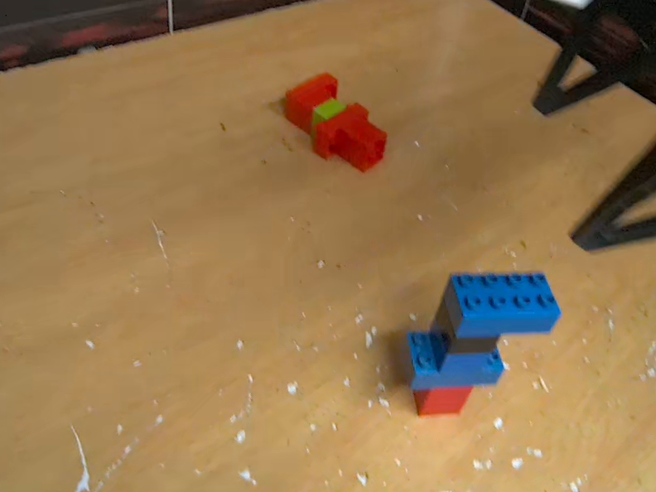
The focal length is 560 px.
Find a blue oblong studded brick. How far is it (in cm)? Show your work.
Position in the image: (493, 303)
Opposite edges: (500, 274), (501, 335)
Span in the image = √((501 - 500)² + (335 - 274)²) = 61 px
True span ≈ 3.6 cm
Distance = focal length · true span / span in the image = 560 · 3.6 / 61 = 33.0 cm
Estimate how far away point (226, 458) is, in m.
0.365
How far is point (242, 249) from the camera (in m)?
0.476
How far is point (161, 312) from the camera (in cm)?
42.6
